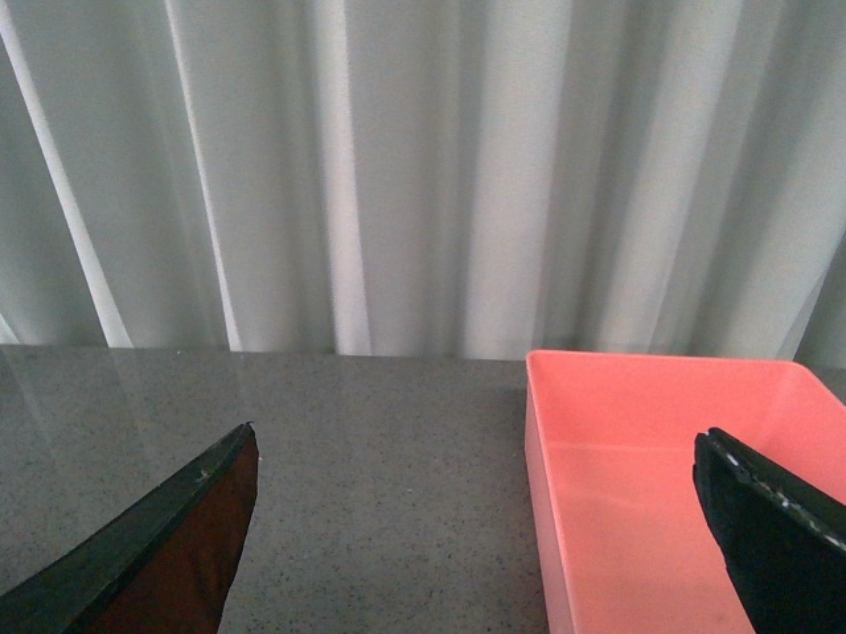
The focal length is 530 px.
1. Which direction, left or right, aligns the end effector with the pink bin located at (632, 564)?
Right
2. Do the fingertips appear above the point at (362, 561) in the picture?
Yes
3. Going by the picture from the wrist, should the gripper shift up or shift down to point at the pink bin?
Down
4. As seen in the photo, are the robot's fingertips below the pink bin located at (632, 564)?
No
